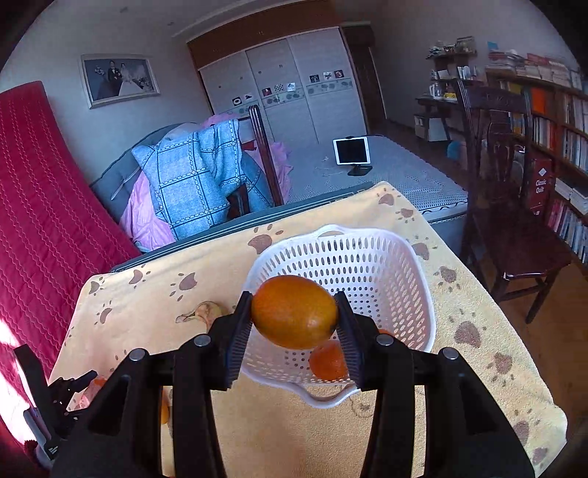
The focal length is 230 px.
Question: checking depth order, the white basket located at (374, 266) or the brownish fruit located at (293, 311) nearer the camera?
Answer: The brownish fruit.

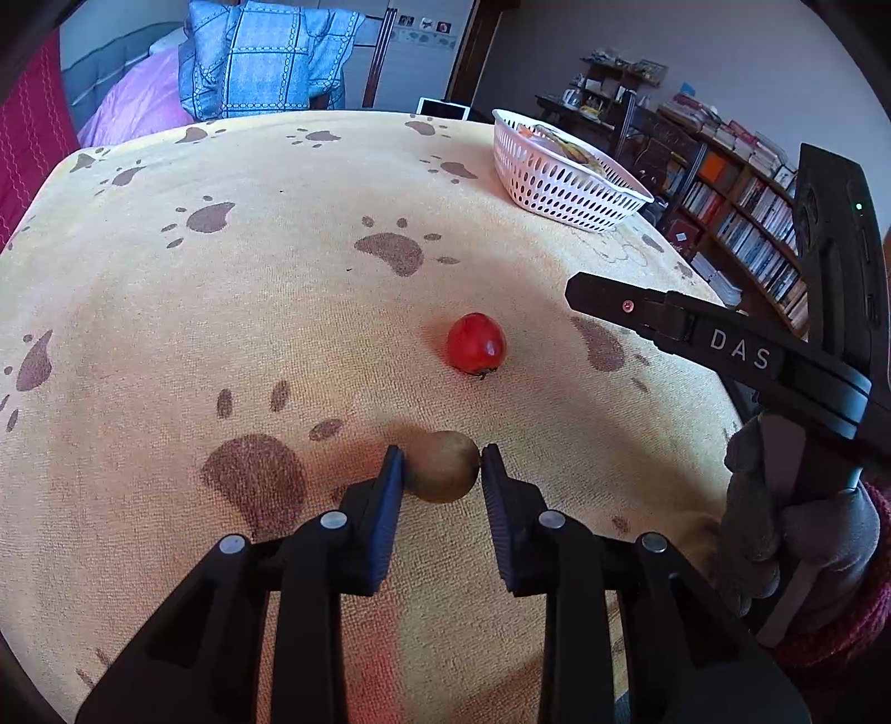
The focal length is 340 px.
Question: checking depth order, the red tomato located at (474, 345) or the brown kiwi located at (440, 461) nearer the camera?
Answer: The brown kiwi.

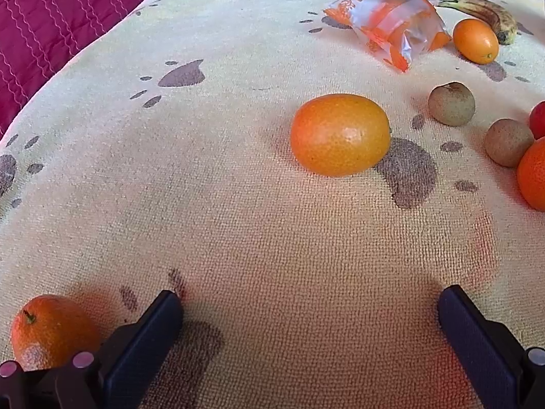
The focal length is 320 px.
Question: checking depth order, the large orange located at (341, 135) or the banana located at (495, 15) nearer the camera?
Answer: The large orange.

